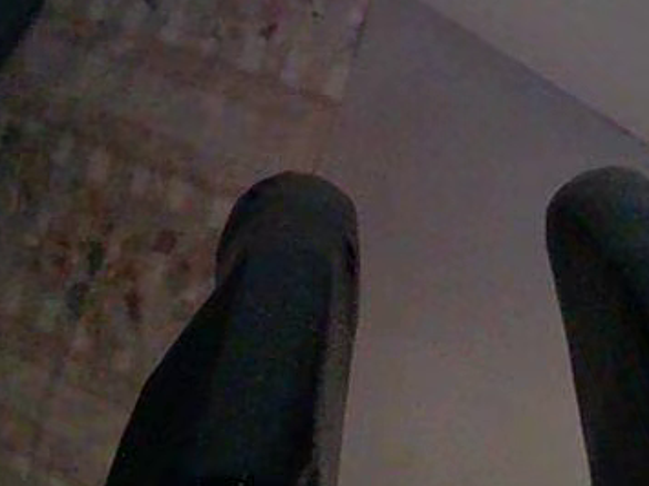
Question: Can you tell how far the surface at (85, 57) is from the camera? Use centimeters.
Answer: 82 centimeters

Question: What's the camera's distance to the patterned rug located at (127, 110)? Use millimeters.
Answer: 796 millimeters

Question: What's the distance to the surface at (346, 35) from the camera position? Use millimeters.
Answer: 701 millimeters

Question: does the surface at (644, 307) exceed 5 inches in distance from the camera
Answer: nope

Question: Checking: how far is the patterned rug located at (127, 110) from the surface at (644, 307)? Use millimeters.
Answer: 781 millimeters

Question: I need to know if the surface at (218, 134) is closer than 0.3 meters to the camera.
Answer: nope

